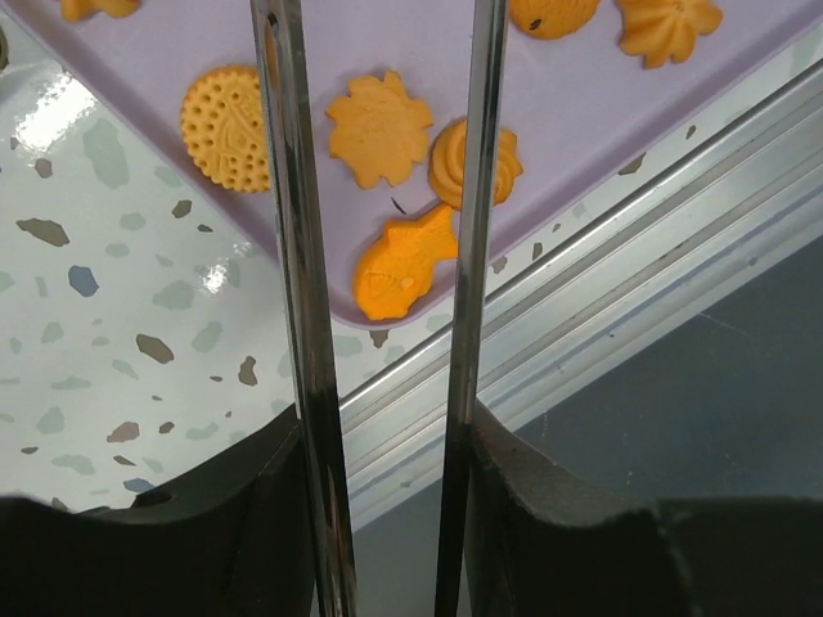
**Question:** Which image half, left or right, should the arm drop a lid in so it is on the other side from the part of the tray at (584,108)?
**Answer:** left

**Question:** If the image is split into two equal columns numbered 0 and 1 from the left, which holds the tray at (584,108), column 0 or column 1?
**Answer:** column 1

